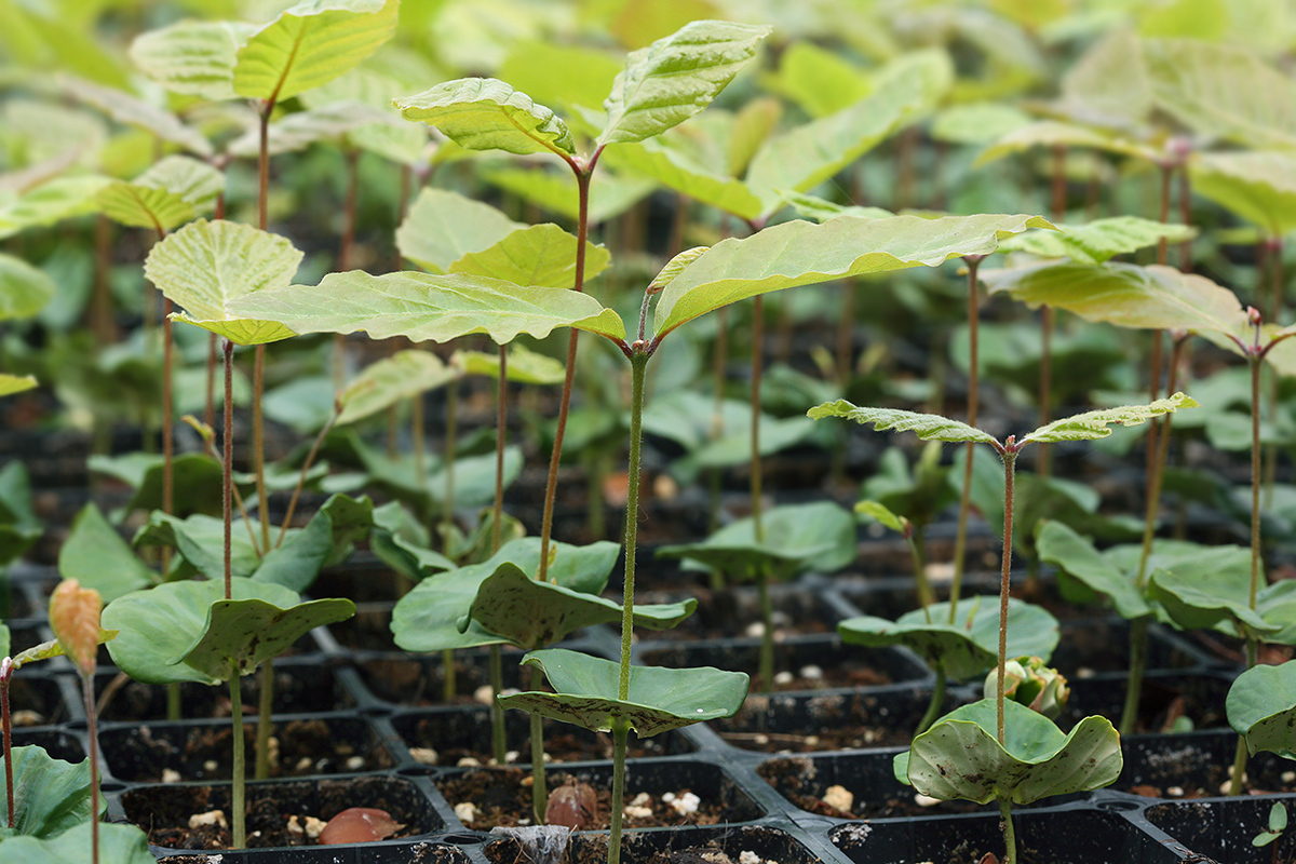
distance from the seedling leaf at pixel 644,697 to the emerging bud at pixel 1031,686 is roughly 7.7 cm
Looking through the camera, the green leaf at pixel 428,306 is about 32.1 cm away.
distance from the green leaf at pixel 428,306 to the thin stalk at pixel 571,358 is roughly 4.3 cm
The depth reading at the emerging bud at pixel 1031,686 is 37.8 cm.
